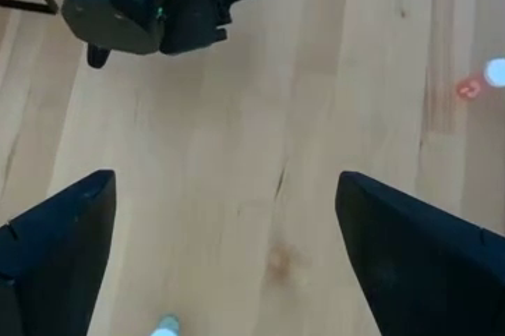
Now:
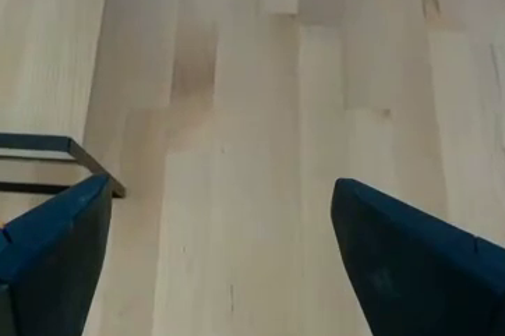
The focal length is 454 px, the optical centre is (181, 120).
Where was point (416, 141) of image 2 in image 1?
out of view
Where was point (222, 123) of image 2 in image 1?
out of view
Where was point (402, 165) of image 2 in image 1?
[307, 12]
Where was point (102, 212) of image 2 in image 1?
on the gripper
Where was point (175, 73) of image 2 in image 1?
out of view
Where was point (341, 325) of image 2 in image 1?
[225, 135]
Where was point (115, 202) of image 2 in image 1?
[47, 17]
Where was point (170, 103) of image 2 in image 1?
out of view
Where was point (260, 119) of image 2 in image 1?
out of view
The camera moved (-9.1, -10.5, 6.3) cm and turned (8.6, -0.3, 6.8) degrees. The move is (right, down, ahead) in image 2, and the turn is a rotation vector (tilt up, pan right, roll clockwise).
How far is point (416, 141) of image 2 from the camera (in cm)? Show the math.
Match in image 1: out of view, so can't triangulate
Depth by eye ~ 46.4 cm
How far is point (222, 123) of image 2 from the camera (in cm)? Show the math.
Match in image 1: out of view, so can't triangulate
Depth by eye ~ 48.8 cm
